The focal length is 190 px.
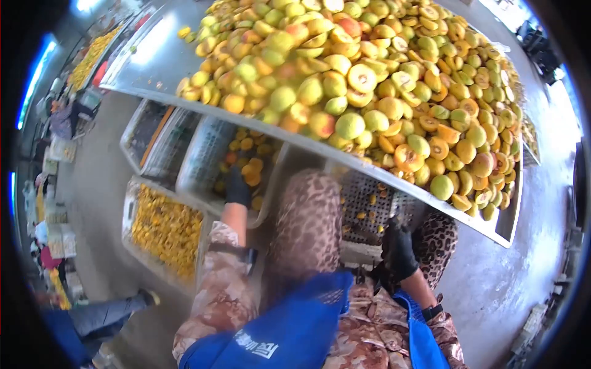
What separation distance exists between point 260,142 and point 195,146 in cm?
31.3

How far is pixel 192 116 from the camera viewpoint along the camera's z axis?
75.3 centimetres

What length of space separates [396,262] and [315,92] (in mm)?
435

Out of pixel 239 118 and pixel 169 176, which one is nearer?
pixel 239 118

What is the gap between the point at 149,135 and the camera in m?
0.666

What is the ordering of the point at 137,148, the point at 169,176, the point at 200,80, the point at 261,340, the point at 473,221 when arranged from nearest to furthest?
the point at 261,340 → the point at 473,221 → the point at 200,80 → the point at 137,148 → the point at 169,176

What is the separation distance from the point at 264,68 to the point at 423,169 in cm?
43.6

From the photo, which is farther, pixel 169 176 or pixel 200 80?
pixel 169 176

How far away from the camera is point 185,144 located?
0.862 meters

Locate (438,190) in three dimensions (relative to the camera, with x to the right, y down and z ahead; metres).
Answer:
(0.306, 0.010, 0.339)

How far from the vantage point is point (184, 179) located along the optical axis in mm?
595

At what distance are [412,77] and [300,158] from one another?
1.610 feet

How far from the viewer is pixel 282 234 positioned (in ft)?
1.298

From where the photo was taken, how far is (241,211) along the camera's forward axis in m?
0.449

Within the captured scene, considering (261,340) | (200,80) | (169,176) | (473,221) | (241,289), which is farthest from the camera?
(169,176)

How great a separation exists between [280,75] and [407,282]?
0.563 m

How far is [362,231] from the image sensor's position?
0.778 metres

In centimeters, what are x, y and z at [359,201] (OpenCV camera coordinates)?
(25.5, 6.8, 79.6)

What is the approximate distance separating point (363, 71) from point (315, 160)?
1.297ft

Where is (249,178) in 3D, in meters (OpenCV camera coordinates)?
(-0.153, -0.022, 0.544)

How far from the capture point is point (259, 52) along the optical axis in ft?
1.188

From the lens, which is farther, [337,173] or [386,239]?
[337,173]

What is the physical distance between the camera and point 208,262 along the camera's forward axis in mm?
323
